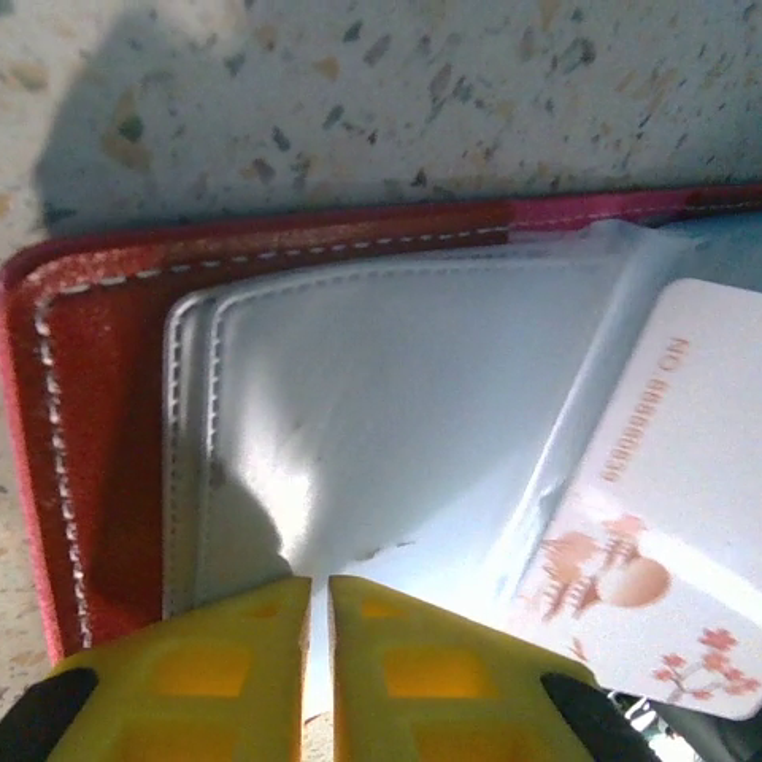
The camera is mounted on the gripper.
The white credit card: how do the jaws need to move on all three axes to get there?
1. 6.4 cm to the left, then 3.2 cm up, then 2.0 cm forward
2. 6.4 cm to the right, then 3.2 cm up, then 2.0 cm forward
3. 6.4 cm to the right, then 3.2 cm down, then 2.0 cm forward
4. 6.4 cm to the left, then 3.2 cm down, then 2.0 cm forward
2
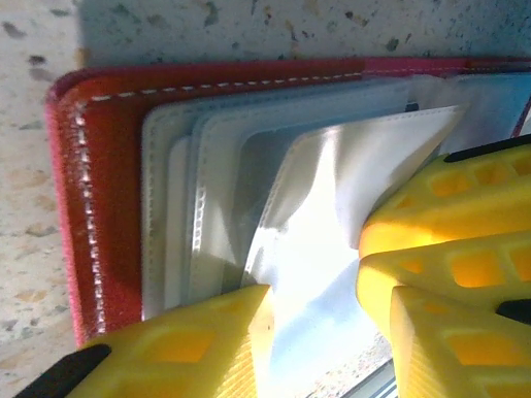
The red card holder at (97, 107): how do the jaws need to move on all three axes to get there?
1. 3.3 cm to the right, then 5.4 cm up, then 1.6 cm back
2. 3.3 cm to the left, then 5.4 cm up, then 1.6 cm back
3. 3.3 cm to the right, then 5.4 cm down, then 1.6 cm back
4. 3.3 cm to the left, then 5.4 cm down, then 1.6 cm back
2
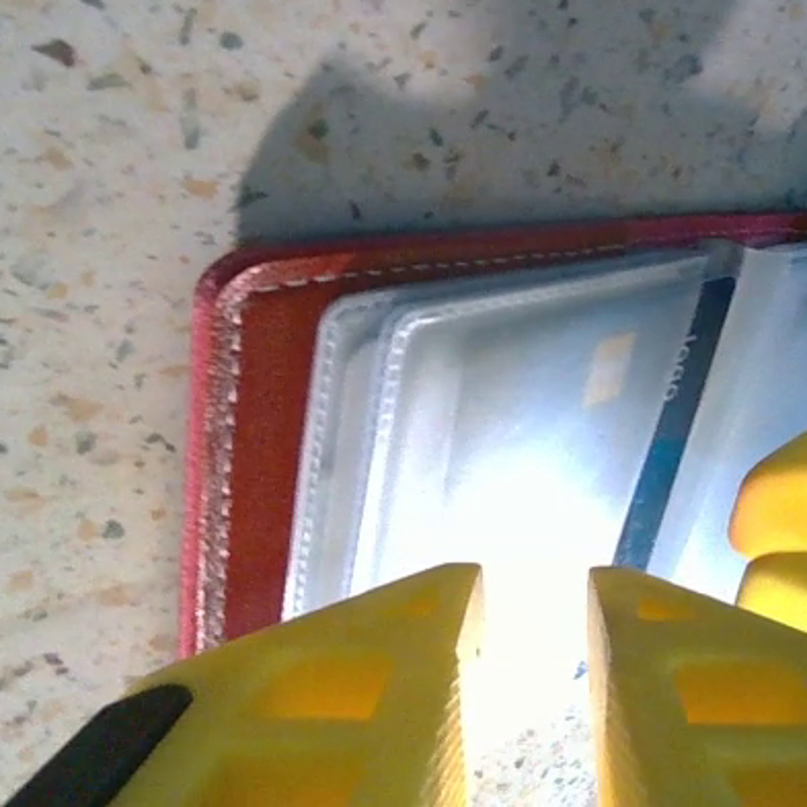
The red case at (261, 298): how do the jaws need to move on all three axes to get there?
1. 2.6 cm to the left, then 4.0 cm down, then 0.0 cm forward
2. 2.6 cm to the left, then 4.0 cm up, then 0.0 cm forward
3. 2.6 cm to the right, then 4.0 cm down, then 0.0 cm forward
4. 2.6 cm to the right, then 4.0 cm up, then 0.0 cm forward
2
